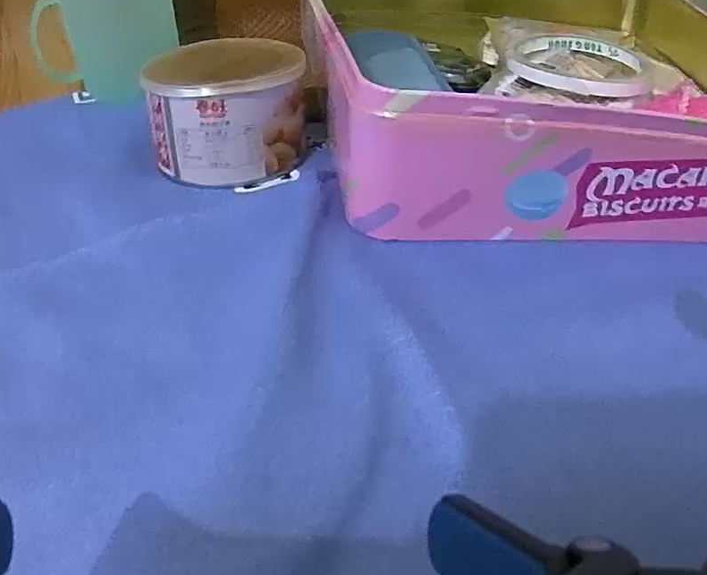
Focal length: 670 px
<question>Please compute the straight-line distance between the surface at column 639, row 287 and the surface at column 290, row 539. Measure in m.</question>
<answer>0.186</answer>
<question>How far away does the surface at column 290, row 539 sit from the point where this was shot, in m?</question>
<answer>0.176</answer>
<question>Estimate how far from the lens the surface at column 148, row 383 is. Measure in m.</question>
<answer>0.216</answer>
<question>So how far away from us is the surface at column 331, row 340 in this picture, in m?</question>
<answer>0.236</answer>
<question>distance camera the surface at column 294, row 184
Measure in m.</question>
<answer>0.309</answer>
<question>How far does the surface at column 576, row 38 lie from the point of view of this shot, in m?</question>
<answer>0.382</answer>
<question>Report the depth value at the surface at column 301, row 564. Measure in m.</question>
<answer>0.170</answer>
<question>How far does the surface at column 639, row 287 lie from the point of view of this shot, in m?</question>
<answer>0.273</answer>
